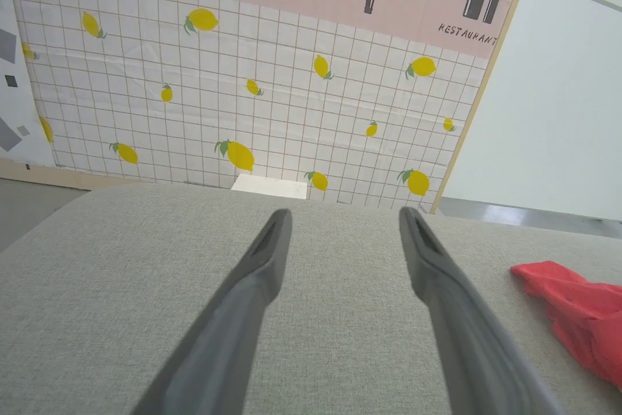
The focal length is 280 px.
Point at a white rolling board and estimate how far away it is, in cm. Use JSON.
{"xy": [249, 183], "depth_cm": 88.8}
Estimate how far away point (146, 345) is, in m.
0.19
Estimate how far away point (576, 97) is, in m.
1.04
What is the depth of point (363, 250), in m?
0.33
